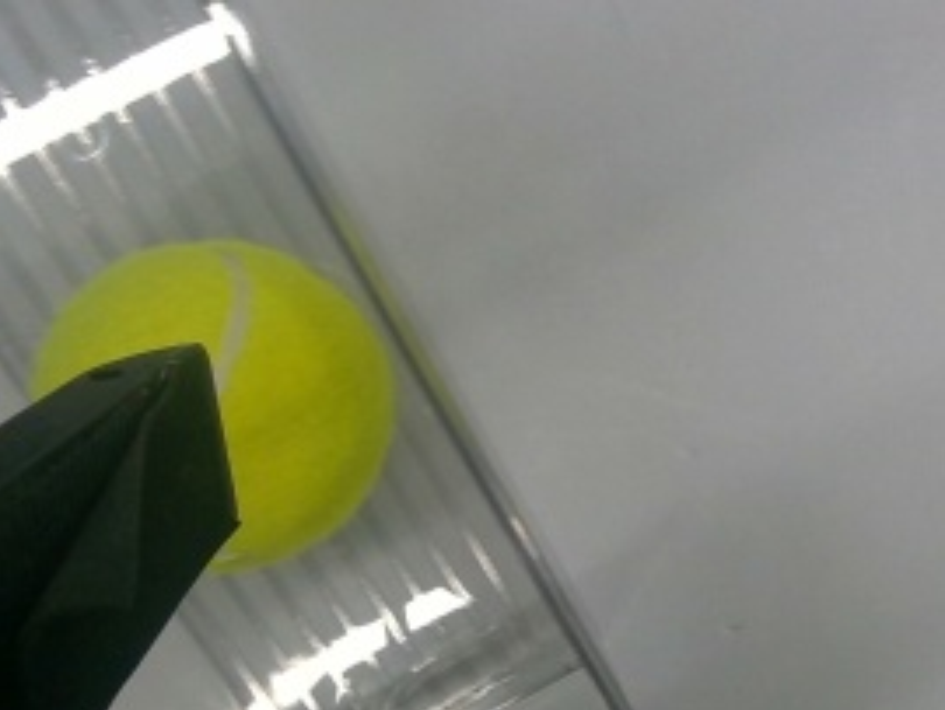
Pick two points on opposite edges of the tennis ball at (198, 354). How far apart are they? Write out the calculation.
Actual size ≈ 6.4 cm
Edge pixels: (108, 266), (356, 508)
Size in pixels = sqrt((356 - 108)^2 + (508 - 266)^2) = 347 px
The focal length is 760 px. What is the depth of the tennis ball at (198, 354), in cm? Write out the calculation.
Depth = focal length * actual size / size in pixels = 760 * 6.4 / 347 = 14.0 cm
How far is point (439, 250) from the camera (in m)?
0.194
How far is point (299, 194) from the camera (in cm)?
18.7
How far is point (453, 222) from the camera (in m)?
0.193
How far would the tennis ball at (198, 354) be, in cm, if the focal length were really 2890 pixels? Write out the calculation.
Depth = focal length * actual size / size in pixels = 2890 * 6.4 / 347 = 53.3 cm
